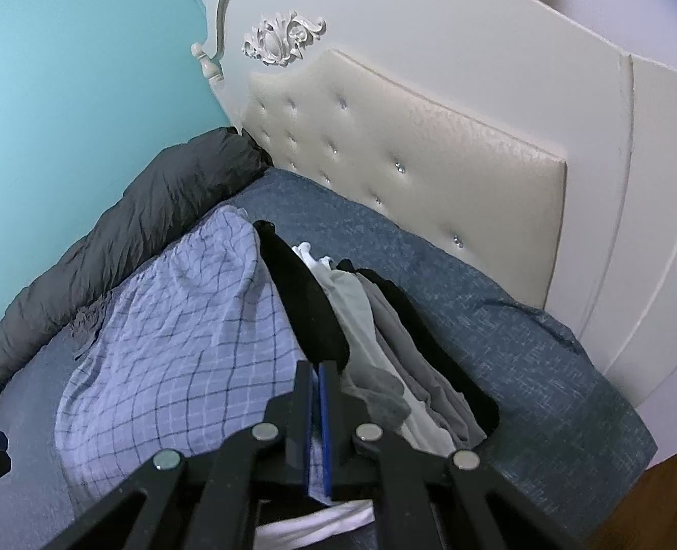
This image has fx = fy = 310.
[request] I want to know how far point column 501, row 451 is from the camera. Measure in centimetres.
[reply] around 24.6 cm
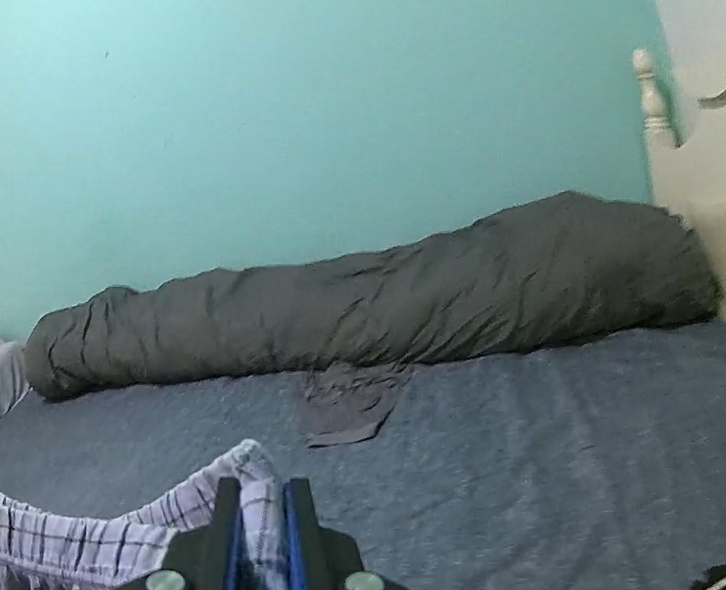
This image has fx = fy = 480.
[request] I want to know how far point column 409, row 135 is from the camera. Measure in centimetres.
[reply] around 111.8 cm
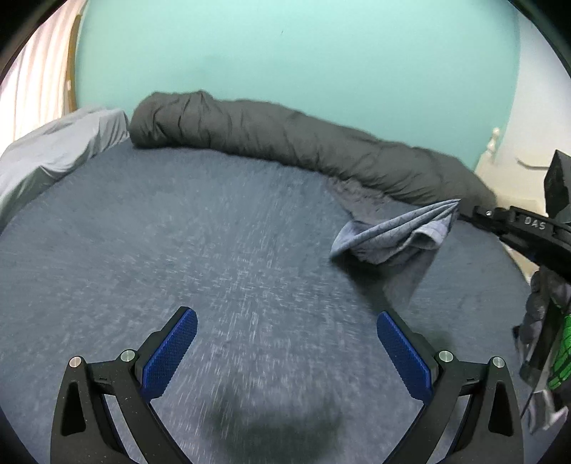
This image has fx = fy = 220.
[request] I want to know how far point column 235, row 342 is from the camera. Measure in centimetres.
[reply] around 28.2 cm
